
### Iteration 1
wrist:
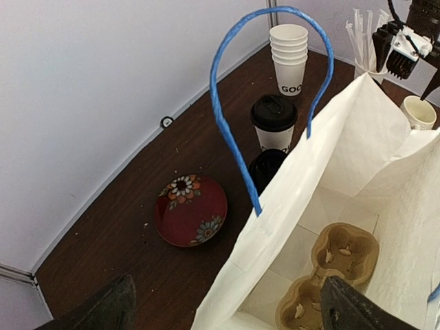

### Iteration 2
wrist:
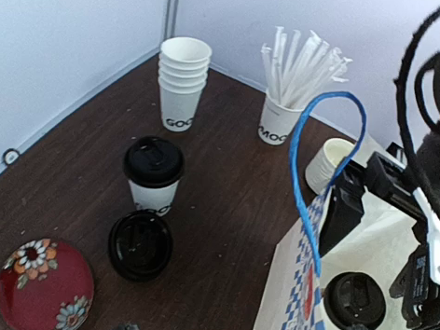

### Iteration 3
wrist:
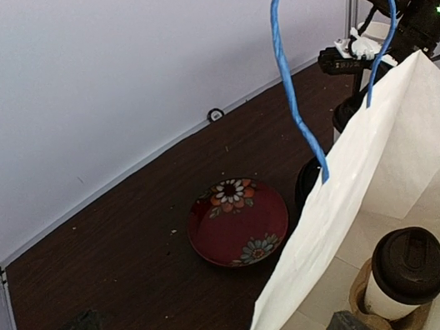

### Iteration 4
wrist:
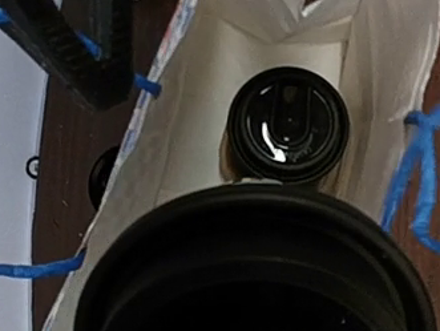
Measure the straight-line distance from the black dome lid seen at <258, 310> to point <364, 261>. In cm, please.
~2.5 cm

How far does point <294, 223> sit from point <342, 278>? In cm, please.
The distance is about 1.6 cm.

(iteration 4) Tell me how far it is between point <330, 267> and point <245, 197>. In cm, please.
About 2.2 cm.

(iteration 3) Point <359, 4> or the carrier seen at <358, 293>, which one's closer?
Closer: the carrier seen at <358, 293>

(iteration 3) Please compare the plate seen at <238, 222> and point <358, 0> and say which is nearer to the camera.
It looks like the plate seen at <238, 222> is nearer.

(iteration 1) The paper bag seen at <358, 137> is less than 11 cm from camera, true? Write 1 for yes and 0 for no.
0

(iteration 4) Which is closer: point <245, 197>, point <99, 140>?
Point <245, 197> is closest.

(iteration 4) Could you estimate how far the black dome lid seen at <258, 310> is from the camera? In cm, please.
8.2 cm from the camera.

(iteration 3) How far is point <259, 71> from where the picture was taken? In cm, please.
Close to 66.7 cm.

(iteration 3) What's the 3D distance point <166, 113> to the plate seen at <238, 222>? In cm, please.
roughly 28.4 cm

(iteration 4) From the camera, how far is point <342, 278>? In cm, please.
7.8 cm from the camera.

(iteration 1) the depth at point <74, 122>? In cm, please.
43.5 cm, roughly.

